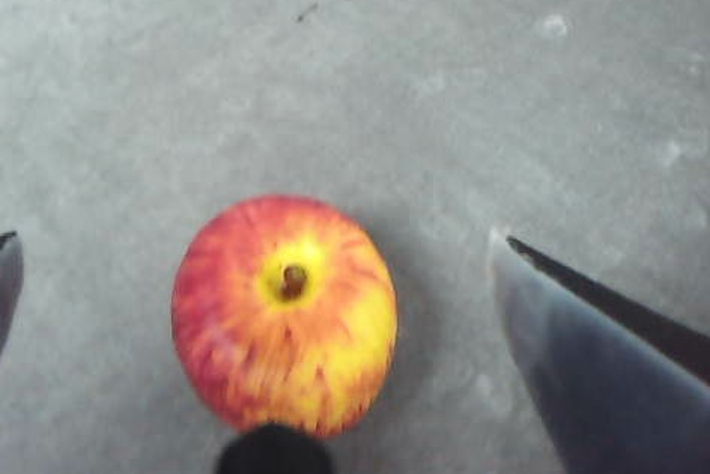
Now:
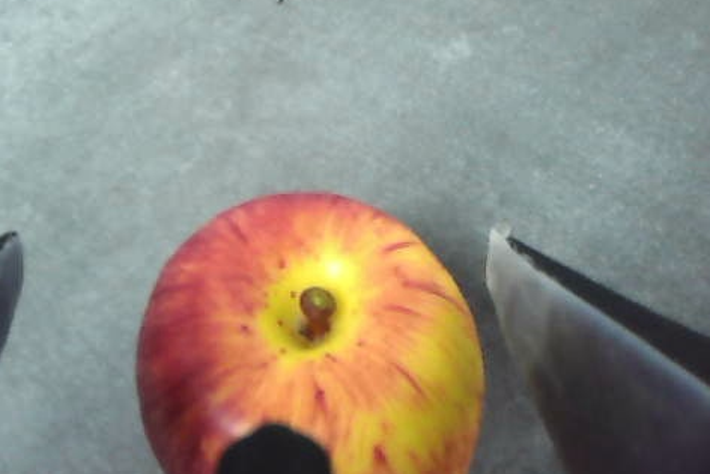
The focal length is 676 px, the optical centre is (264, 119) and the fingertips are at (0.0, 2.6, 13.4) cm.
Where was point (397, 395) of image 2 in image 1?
[336, 338]
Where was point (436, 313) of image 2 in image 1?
[369, 290]
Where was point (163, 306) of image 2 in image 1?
[194, 263]
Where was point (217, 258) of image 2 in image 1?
[233, 236]
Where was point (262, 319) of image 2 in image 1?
[258, 280]
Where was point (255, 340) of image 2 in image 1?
[252, 293]
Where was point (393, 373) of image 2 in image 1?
[335, 324]
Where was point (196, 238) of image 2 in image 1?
[219, 219]
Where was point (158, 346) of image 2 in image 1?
[189, 289]
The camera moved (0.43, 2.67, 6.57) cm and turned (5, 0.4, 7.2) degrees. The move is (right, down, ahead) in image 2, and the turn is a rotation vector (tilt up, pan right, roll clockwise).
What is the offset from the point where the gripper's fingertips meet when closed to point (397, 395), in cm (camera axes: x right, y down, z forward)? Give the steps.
In image 1: (336, 338)
Lens distortion: small
Corrected for the turn = (336, 338) rotated by (-5, -0.4, -7.2) degrees = (365, 394)
Disparity in x = 365 - 397 = -32 px
Pixels from centre = 365 - 264 = 101 px
Depth = (focal length * move right - pixels from centre * move ahead) / disparity = (676 * 0.43 - 101 * 6.57) / (-32) = (290.68 - 663.57) / (-32) = -372.89 / (-32) = 11.7 cm
Right of the camera = (x - centre x) * depth / focal length = (397 - 264) * 11.7 / 676 = 2.3 cm
Down from the camera = (y - centre y) * depth / focal length = (395 - 119) * 11.7 / 676 = 4.8 cm
Offset = (right, down, depth) - fingertips = (2.3, 4.8, 11.7) - (0.0, 2.6, 13.4) = (2.3, 2.2, -1.7) cm
Would closing now pinch that exact spot? maybe
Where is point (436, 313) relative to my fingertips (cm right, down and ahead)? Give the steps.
In image 1: (369, 290)
Lens distortion: small
Corrected for the turn = (369, 290) rotated by (-5, -0.4, -7.2) degrees = (392, 339)
Disparity in x = 392 - 436 = -44 px
Pixels from centre = 392 - 264 = 128 px
Depth = (focal length * move right - pixels from centre * move ahead) / disparity = (676 * 0.43 - 128 * 6.57) / (-44) = (290.68 - 840.96) / (-44) = -550.28 / (-44) = 12.5 cm
Right of the camera = (x - centre x) * depth / focal length = (436 - 264) * 12.5 / 676 = 3.2 cm
Down from the camera = (y - centre y) * depth / focal length = (313 - 119) * 12.5 / 676 = 3.6 cm
Offset = (right, down, depth) - fingertips = (3.2, 3.6, 12.5) - (0.0, 2.6, 13.4) = (3.2, 1.0, -0.9) cm
Would closing now pinch that exact spot? maybe
